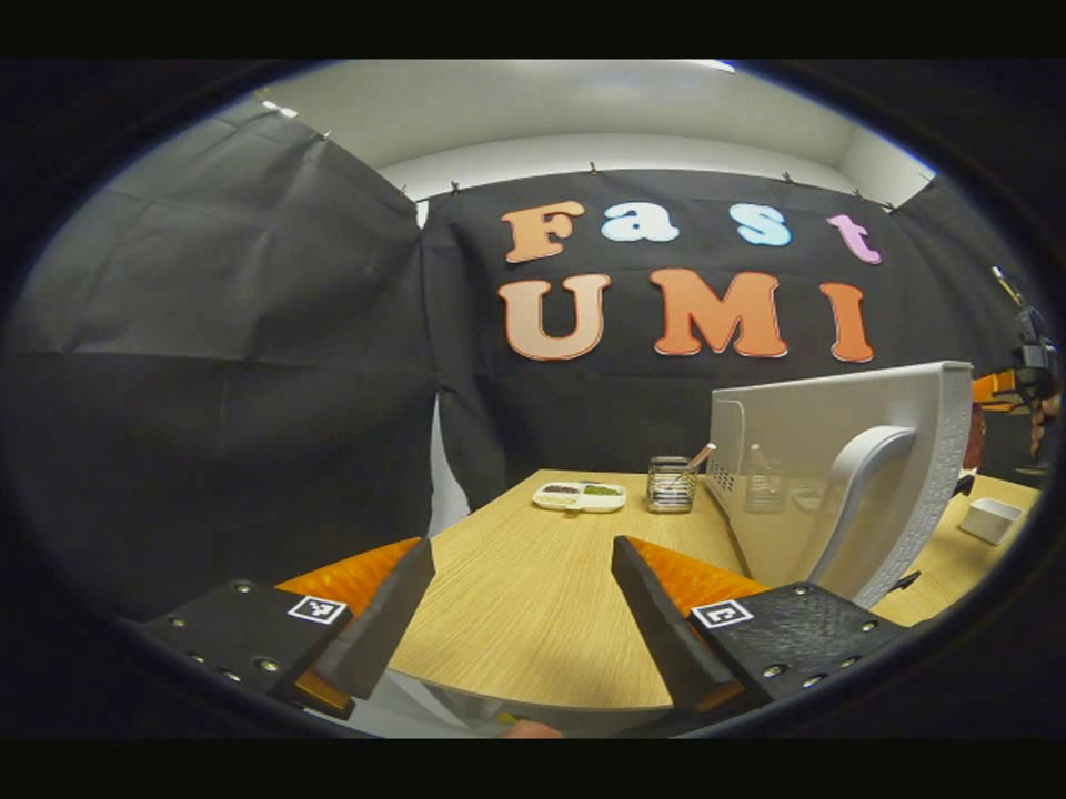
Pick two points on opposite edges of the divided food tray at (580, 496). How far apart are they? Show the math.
Physical size: about 16.7 cm
Edge pixels: (533, 494), (625, 498)
Apparent size = sqrt((625 - 533)^2 + (498 - 494)^2) = 92 px
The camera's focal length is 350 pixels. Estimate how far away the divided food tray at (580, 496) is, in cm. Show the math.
Depth = focal length * physical size / apparent size = 350 * 16.7 / 92 = 63.5 cm
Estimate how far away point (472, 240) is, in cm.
110.3
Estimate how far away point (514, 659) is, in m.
0.198
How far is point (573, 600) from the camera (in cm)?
28.9
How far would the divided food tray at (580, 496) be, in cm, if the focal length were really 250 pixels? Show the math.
Depth = focal length * physical size / apparent size = 250 * 16.7 / 92 = 45.4 cm
